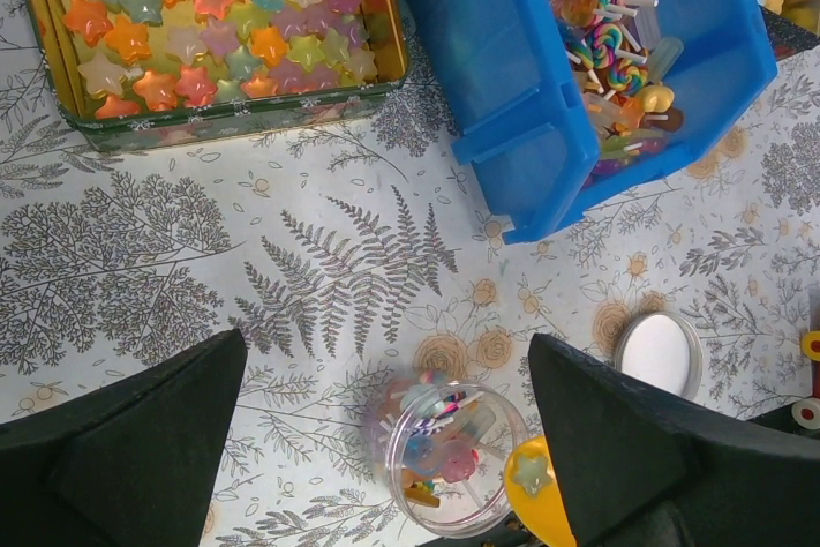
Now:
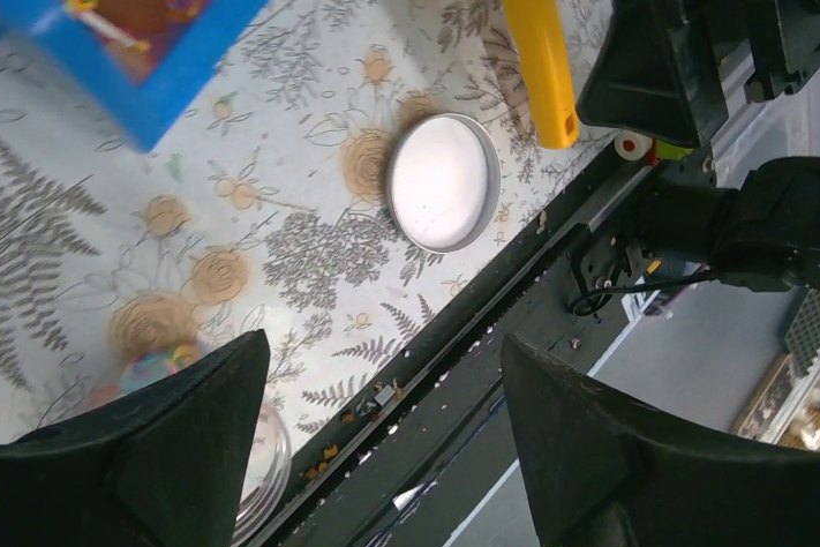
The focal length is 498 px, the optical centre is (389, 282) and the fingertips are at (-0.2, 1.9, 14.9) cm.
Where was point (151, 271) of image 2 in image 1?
[460, 322]
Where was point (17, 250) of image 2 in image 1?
[405, 270]
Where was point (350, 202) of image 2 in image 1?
[589, 344]
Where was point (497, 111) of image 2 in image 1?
[707, 333]
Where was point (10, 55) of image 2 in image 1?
[460, 173]
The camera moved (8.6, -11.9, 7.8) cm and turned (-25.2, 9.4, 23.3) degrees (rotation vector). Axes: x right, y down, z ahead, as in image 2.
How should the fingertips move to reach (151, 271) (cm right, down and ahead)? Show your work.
In image 1: (460, 322)
Lens distortion: small
Without the rotation = (460, 322) rotated by (25.2, -9.4, -23.3) degrees = (345, 84)
Parallax in x = 345 - 151 = 194 px
Pixels from centre = 345 - 389 = -44 px
Depth = (focal length * move right - pixels from centre * move ahead) / parallax = (498 * 8.6 - (-44) * 7.8) / 194 = (4282.8 - (-343.2)) / 194 = 4626 / 194 = 23.8 cm
Right of the camera = (x - centre x) * depth / focal length = (151 - 389) * 23.8 / 498 = -11.4 cm
Down from the camera = (y - centre y) * depth / focal length = (271 - 282) * 23.8 / 498 = -0.5 cm
Offset = (right, down, depth) - fingertips = (-11.4, -0.5, 23.8) - (-0.2, 1.9, 14.9) = (-11.2, -2.4, 8.9) cm
Would closing now pinch that exact spot? no
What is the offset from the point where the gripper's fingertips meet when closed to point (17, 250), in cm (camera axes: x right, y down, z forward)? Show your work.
In image 1: (405, 270)
Lens distortion: small
Without the rotation = (405, 270) rotated by (25.2, -9.4, -23.3) degrees = (265, 50)
Parallax in x = 265 - 17 = 248 px
Pixels from centre = 265 - 389 = -124 px
Depth = (focal length * move right - pixels from centre * move ahead) / parallax = (498 * 8.6 - (-124) * 7.8) / 248 = (4282.8 - (-967.2)) / 248 = 5250 / 248 = 21.2 cm
Right of the camera ≈ -16.1 cm
Down from the camera ≈ -1.4 cm
Offset = (right, down, depth) - fingertips = (-16.1, -1.4, 21.2) - (-0.2, 1.9, 14.9) = (-15.9, -3.3, 6.3) cm
Would closing now pinch that exact spot? no
